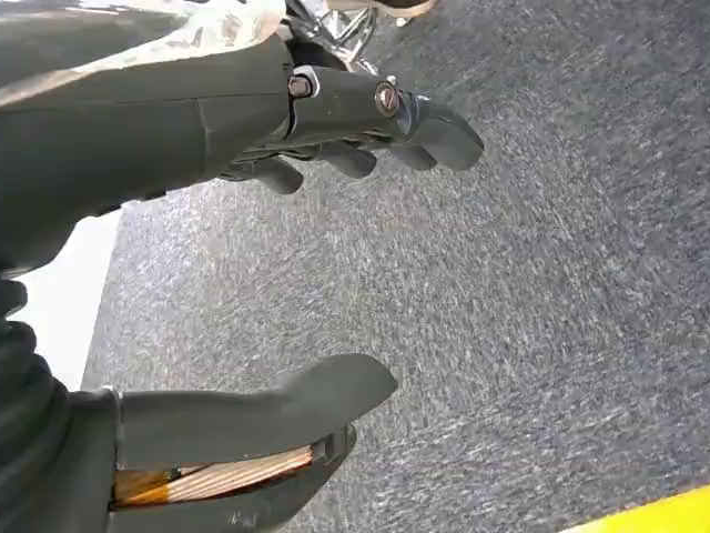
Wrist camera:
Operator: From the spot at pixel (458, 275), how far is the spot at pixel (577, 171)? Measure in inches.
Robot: Roughly 8.8 in
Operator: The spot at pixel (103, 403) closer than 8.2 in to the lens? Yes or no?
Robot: No
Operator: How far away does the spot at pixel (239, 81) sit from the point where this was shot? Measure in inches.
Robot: Roughly 13.1 in
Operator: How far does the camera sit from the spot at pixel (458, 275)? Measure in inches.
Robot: Roughly 28.4 in
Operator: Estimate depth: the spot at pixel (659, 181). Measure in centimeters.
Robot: Roughly 59.3 cm
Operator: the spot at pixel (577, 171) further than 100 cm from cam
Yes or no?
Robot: No
